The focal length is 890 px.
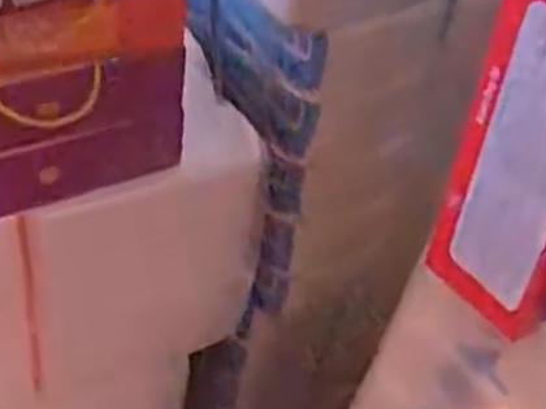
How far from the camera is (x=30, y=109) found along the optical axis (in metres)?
0.65

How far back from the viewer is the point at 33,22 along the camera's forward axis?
577mm

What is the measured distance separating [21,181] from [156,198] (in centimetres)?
13.7

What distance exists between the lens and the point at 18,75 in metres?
0.62

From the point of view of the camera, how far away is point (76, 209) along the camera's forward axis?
75.2 centimetres

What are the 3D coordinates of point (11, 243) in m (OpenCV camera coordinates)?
(-0.221, 0.033, 0.739)

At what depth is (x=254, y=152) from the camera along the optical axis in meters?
0.85

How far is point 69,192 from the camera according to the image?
2.418 feet

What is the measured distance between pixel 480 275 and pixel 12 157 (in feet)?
1.18

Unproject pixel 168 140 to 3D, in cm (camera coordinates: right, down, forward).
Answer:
(-9.3, -5.7, 78.1)

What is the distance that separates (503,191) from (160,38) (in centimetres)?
28.5

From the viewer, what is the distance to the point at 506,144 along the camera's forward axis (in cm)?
57.2

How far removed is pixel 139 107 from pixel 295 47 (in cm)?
19.7

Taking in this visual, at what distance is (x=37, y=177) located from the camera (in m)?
0.71

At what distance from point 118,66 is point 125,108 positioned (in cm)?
4.8

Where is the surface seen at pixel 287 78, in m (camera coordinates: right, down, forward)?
(0.014, -0.122, 0.853)

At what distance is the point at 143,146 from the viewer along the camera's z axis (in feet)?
2.48
